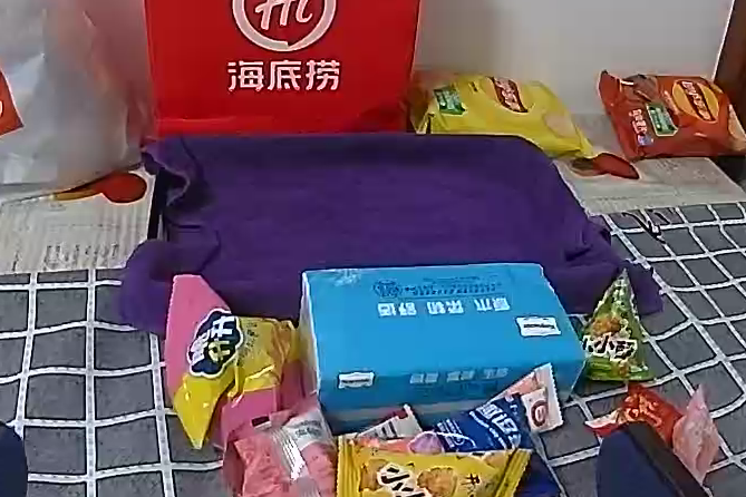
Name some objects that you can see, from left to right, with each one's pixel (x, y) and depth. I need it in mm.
pink snack bag: [192, 301], 378 mm
yellow snack bag: [240, 361], 346 mm
purple towel: [249, 215], 550 mm
blue tissue box: [433, 340], 366 mm
yellow snack bag: [441, 103], 638 mm
green snack bag: [613, 337], 405 mm
red snack bag: [640, 402], 375 mm
pink snack bag: [695, 439], 328 mm

